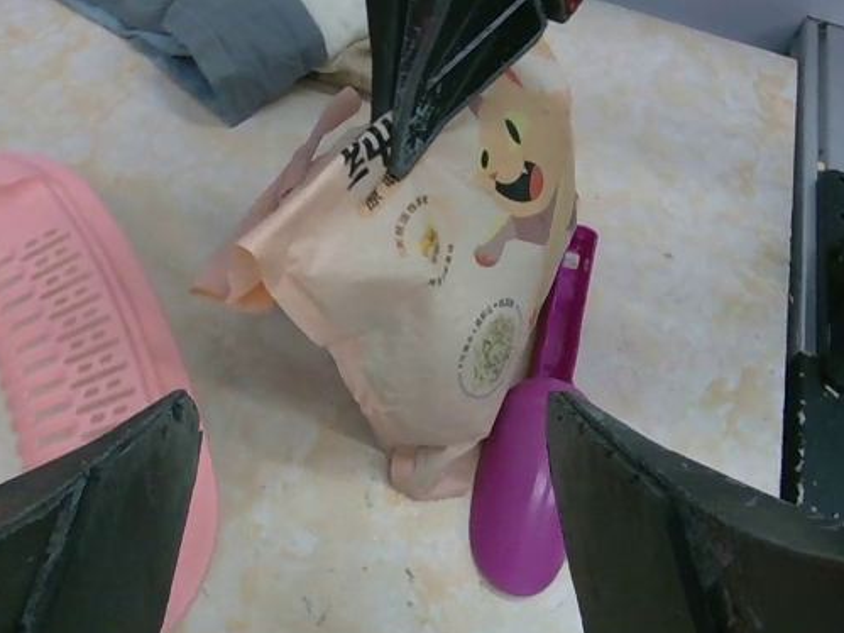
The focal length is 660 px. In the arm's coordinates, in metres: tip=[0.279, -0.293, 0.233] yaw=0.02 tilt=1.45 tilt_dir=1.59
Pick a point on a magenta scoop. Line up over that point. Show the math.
Magenta scoop: at (516, 535)
Going straight down, the gripper lands at: (367, 600)
Offset right in the picture ~ 0.076 m
Offset up in the picture ~ 0.029 m
Picture right, in the arm's axes = (cos(yaw), sin(yaw)) = (cos(0.02), sin(0.02)) = (1.000, 0.020)
Picture up, in the arm's axes = (-sin(yaw), cos(yaw)) = (-0.020, 1.000)
Move = offset right * picture right + offset up * picture up = 0.076 * (1.000, 0.020) + 0.029 * (-0.020, 1.000) = (0.075, 0.031) m
Goal = tip + move = (0.279, -0.293) + (0.075, 0.031) = (0.354, -0.262) m
Distance to move = sqrt(0.075**2 + 0.031**2) = 0.081 m
Lined up before moving (within 0.02 m)? 0.081 >= 0.02, so no
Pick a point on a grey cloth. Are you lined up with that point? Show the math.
Grey cloth: at (230, 31)
Going straight down, the gripper lands at: (367, 600)
Offset right in the picture ~ -0.100 m
Offset up in the picture ~ 0.360 m
Picture right, in the arm's axes = (cos(yaw), sin(yaw)) = (cos(0.02), sin(0.02)) = (1.000, 0.020)
Picture up, in the arm's axes = (-sin(yaw), cos(yaw)) = (-0.020, 1.000)
Move = offset right * picture right + offset up * picture up = -0.100 * (1.000, 0.020) + 0.360 * (-0.020, 1.000) = (-0.107, 0.358) m
Goal = tip + move = (0.279, -0.293) + (-0.107, 0.358) = (0.172, 0.065) m
Distance to move = sqrt((-0.107)**2 + 0.358**2) = 0.374 m
Lined up (within 0.02 m)? 0.374 >= 0.02, so no
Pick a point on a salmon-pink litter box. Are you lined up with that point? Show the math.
Salmon-pink litter box: at (73, 319)
Going straight down, the gripper lands at: (367, 600)
Offset right in the picture ~ -0.134 m
Offset up in the picture ~ 0.098 m
Picture right, in the arm's axes = (cos(yaw), sin(yaw)) = (cos(0.02), sin(0.02)) = (1.000, 0.020)
Picture up, in the arm's axes = (-sin(yaw), cos(yaw)) = (-0.020, 1.000)
Move = offset right * picture right + offset up * picture up = -0.134 * (1.000, 0.020) + 0.098 * (-0.020, 1.000) = (-0.136, 0.095) m
Goal = tip + move = (0.279, -0.293) + (-0.136, 0.095) = (0.143, -0.198) m
Distance to move = sqrt((-0.136)**2 + 0.095**2) = 0.166 m
Lined up (within 0.02 m)? 0.166 >= 0.02, so no
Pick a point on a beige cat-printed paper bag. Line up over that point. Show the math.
Beige cat-printed paper bag: at (418, 276)
Going straight down, the gripper lands at: (367, 600)
Offset right in the picture ~ 0.019 m
Offset up in the picture ~ 0.098 m
Picture right, in the arm's axes = (cos(yaw), sin(yaw)) = (cos(0.02), sin(0.02)) = (1.000, 0.020)
Picture up, in the arm's axes = (-sin(yaw), cos(yaw)) = (-0.020, 1.000)
Move = offset right * picture right + offset up * picture up = 0.019 * (1.000, 0.020) + 0.098 * (-0.020, 1.000) = (0.017, 0.098) m
Goal = tip + move = (0.279, -0.293) + (0.017, 0.098) = (0.296, -0.195) m
Distance to move = sqrt(0.017**2 + 0.098**2) = 0.099 m
Lined up before moving (within 0.02 m)? 0.099 >= 0.02, so no
